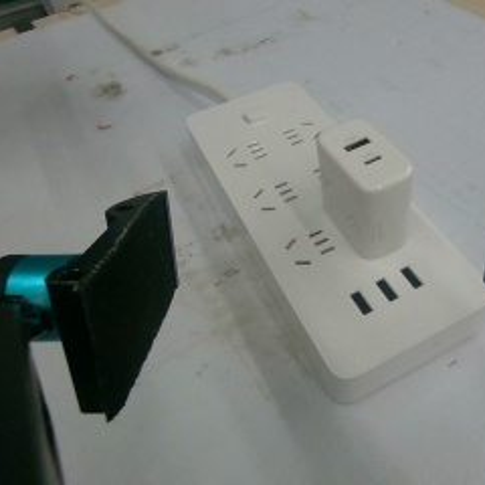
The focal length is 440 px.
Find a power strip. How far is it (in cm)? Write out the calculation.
Pixel: (384, 308)
Edges: (262, 264), (407, 188)
Size in pixels = √((407 − 262)² + (264 − 188)²) = 164 px
Actual size ≈ 7.9 cm
Depth = focal length × actual size ÷ size in pixels = 440 × 7.9 ÷ 164 = 21.2 cm
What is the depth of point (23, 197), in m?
0.311
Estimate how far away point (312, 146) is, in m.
0.272
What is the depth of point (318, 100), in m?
0.354
